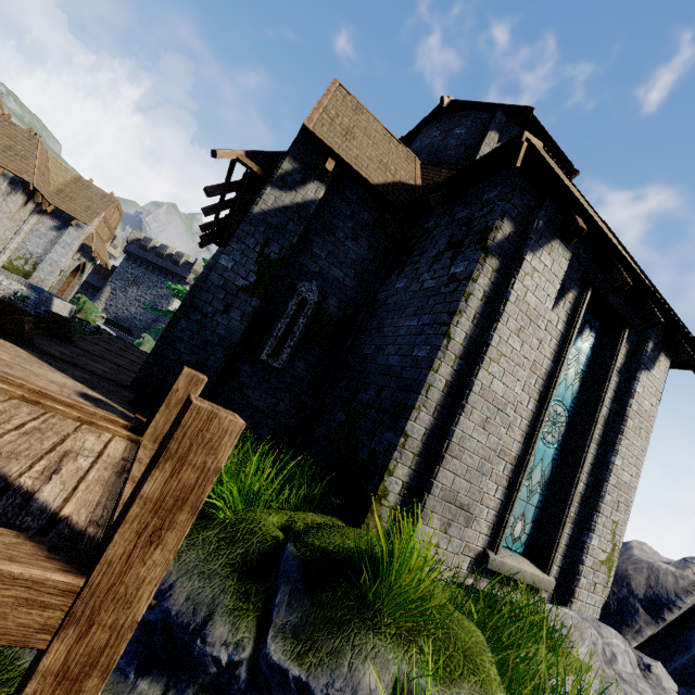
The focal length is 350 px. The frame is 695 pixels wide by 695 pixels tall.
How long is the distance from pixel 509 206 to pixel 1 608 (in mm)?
6586

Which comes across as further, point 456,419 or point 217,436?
point 456,419

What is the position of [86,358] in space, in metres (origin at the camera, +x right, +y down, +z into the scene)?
(-5.99, 0.26, 7.97)

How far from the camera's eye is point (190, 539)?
3176mm

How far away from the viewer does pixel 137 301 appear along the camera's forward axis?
45.2 metres

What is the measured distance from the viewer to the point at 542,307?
5.48m

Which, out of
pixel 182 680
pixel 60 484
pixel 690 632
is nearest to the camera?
pixel 182 680

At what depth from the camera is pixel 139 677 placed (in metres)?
2.43

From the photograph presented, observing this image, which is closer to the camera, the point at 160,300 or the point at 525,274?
the point at 525,274

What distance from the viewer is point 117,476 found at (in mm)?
3295

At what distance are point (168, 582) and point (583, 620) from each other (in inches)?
234

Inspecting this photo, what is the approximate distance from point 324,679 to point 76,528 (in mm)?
1915

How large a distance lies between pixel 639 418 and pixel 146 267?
52.5m

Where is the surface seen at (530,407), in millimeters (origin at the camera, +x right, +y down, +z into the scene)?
(2997, 987, 5691)

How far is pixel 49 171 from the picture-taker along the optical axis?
949 inches

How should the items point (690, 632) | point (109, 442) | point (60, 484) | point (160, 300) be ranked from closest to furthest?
1. point (60, 484)
2. point (109, 442)
3. point (690, 632)
4. point (160, 300)

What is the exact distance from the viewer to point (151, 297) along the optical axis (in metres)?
45.3

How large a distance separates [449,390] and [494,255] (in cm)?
219

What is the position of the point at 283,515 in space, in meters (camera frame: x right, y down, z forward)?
(-0.70, 1.84, 3.81)

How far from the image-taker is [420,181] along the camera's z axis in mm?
9219

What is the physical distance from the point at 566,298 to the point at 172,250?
50.4m

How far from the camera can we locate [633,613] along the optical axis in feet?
21.2

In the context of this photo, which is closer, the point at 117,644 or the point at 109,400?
the point at 117,644
